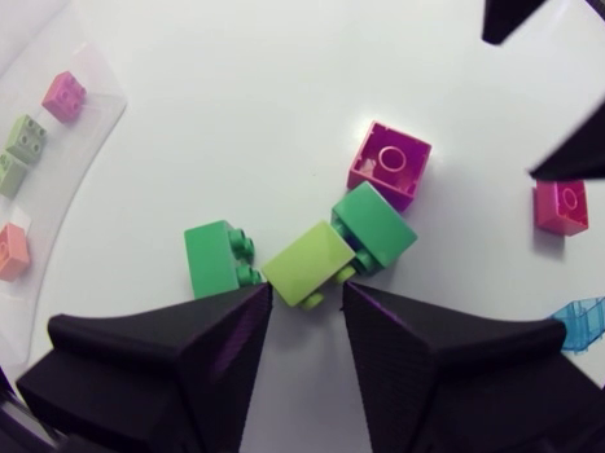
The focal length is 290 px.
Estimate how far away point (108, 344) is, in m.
0.033
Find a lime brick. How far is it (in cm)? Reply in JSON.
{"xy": [308, 263], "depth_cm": 10.6}
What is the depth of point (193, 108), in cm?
17.3
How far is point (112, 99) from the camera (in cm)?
18.5
